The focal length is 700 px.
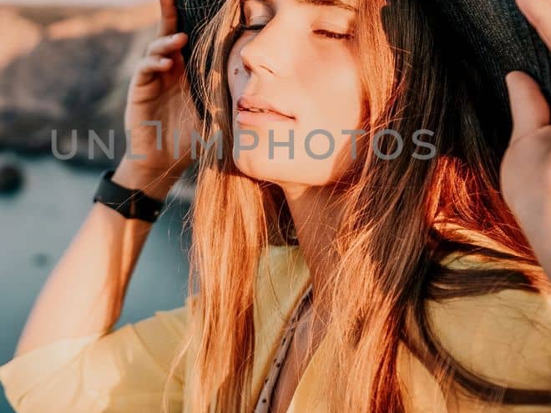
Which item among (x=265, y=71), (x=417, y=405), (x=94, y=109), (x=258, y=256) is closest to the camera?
(x=417, y=405)

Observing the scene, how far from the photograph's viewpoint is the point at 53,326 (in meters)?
1.71

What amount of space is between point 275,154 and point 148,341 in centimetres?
71

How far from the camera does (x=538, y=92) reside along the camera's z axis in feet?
3.18

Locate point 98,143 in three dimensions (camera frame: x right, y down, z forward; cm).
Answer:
(-64, -23, 249)

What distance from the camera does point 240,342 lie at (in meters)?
1.60

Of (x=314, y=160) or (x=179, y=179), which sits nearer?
(x=314, y=160)

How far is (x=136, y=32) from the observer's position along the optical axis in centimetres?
4882

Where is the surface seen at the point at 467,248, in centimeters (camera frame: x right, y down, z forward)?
(32, 7, 120)

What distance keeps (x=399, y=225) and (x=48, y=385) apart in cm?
95

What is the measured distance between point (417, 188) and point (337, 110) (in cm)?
21

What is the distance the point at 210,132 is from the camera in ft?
5.38

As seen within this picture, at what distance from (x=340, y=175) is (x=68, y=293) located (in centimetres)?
77

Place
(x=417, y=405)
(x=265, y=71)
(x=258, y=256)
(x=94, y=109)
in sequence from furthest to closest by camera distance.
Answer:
(x=94, y=109) > (x=258, y=256) > (x=265, y=71) > (x=417, y=405)

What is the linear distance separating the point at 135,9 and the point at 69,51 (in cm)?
867

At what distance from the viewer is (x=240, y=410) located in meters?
1.50

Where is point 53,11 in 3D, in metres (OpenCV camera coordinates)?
(-20.88, -18.33, 63.11)

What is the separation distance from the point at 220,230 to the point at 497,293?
78 centimetres

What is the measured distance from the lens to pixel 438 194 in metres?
1.30

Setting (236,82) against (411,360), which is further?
(236,82)

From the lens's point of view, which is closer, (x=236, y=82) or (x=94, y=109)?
(x=236, y=82)

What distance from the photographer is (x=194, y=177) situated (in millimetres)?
1832

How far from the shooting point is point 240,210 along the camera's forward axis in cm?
168
